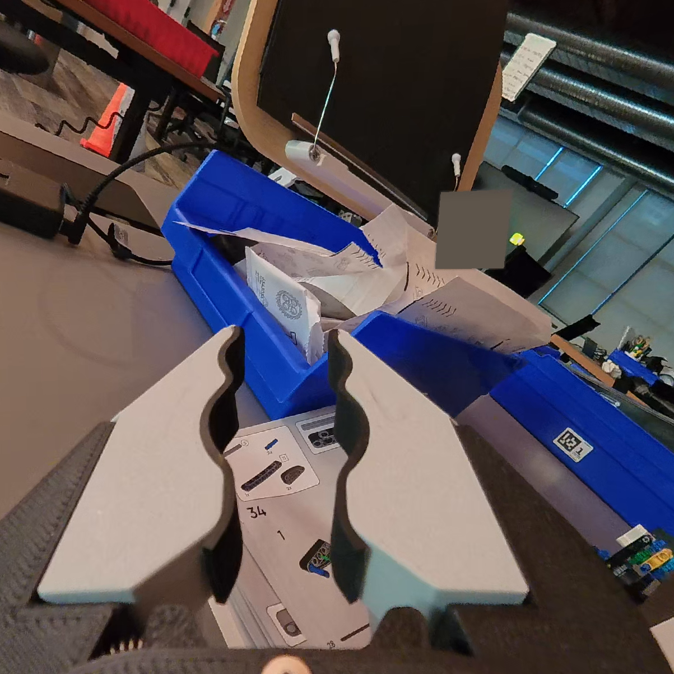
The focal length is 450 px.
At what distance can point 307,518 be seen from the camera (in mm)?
224

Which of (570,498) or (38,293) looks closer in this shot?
(38,293)

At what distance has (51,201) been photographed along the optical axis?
29.9 cm

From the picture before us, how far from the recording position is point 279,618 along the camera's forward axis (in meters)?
0.16

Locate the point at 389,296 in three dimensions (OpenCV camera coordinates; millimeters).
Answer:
(34, -26, 325)

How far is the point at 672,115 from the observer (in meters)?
4.94

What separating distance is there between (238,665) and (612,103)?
6.47 m

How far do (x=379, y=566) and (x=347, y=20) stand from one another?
0.45 metres

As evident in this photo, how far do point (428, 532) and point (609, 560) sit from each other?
1.466 ft

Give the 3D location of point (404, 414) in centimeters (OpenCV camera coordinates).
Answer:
(1.4, 1.7, 9.8)

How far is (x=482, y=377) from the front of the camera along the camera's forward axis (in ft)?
1.39

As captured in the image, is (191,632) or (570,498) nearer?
(191,632)

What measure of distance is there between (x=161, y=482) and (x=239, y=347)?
55 mm

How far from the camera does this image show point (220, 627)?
0.15 m

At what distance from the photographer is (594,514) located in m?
0.56

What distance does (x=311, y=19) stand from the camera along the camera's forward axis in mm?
380
